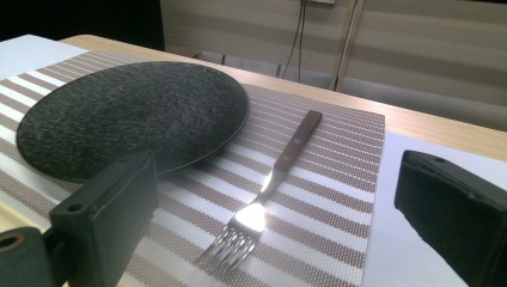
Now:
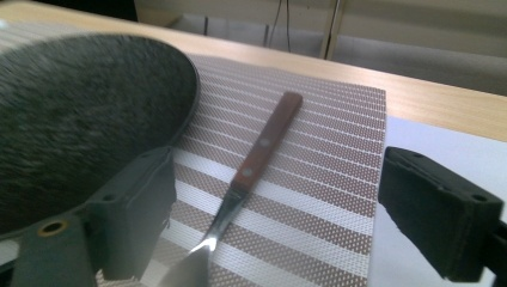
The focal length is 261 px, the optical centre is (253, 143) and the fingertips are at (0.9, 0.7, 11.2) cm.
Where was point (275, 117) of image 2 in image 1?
[302, 126]
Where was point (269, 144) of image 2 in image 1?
[300, 142]
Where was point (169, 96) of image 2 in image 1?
[225, 107]
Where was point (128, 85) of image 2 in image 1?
[192, 99]
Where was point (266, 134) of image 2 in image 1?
[297, 135]
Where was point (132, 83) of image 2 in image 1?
[195, 97]
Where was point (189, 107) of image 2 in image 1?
[243, 113]
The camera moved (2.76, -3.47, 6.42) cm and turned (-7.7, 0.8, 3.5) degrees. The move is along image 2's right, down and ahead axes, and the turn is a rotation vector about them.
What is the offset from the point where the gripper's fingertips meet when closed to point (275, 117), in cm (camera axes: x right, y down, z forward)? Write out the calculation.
Same point in image 1: (302, 126)
Lens distortion: small
With the camera's turn undone = (302, 126) rotated by (7.7, -0.8, -3.5) degrees = (297, 87)
Parallax in y = 87 - 117 = -30 px
Pixels from centre = 87 - 143 = -56 px
Depth = (focal length * move down - pixels from centre * move ahead) / parallax = (261 * (-3.47) - (-56) * 6.42) / (-30) = (-905.67 - (-359.52)) / (-30) = -546.15 / (-30) = 18.2 cm
Right of the camera = (x - centre x) * depth / focal length = (275 - 253) * 18.2 / 261 = 1.5 cm
Down from the camera = (y - centre y) * depth / focal length = (117 - 143) * 18.2 / 261 = -1.8 cm
Offset = (right, down, depth) - fingertips = (1.5, -1.8, 18.2) - (0.9, 0.7, 11.2) = (0.6, -2.5, 7.0) cm
Between the fingers? no
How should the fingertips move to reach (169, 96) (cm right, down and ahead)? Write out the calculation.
Same point in image 1: (225, 107)
Lens distortion: small
With the camera's turn undone = (225, 107) rotated by (7.7, -0.8, -3.5) degrees = (217, 72)
Parallax in x = 217 - 169 = 48 px
Pixels from centre = 217 - 253 = -36 px
Depth = (focal length * move right - pixels from centre * move ahead) / parallax = (261 * 2.76 - (-36) * 6.42) / 48 = (720.36 - (-231.12)) / 48 = 951.48 / 48 = 19.8 cm
Right of the camera = (x - centre x) * depth / focal length = (169 - 253) * 19.8 / 261 = -6.4 cm
Down from the camera = (y - centre y) * depth / focal length = (96 - 143) * 19.8 / 261 = -3.6 cm
Offset = (right, down, depth) - fingertips = (-6.4, -3.6, 19.8) - (0.9, 0.7, 11.2) = (-7.3, -4.3, 8.6) cm
Between the fingers? no
